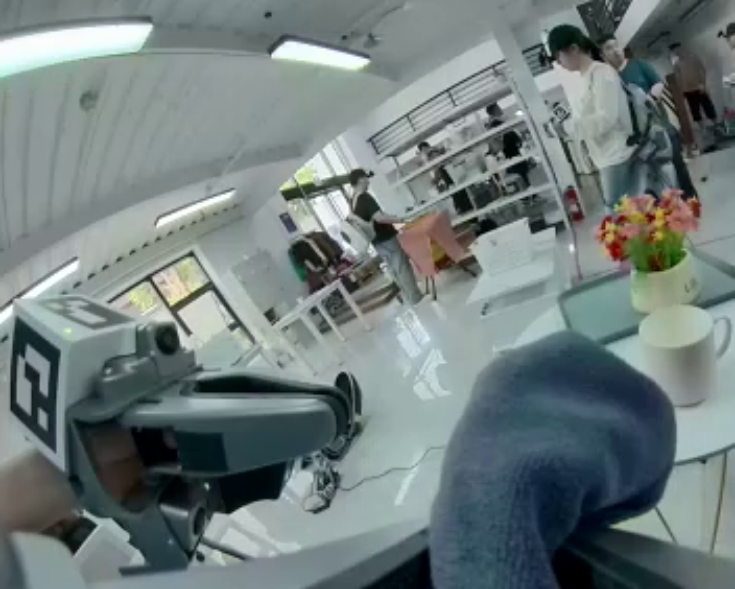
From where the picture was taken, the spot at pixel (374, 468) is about 1.5 m away.
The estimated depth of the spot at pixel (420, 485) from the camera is 1.2 m.
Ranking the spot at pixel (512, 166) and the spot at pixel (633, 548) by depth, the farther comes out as the spot at pixel (512, 166).
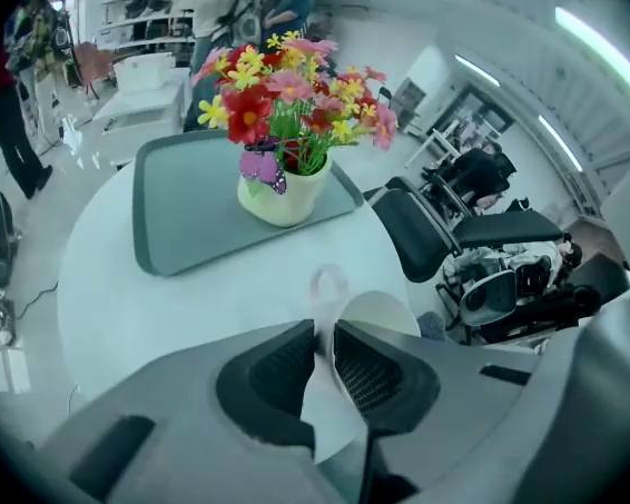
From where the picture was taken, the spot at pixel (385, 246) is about 0.3 m away.
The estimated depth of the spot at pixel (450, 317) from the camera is 1.3 m.
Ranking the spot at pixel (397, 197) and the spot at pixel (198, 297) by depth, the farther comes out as the spot at pixel (397, 197).
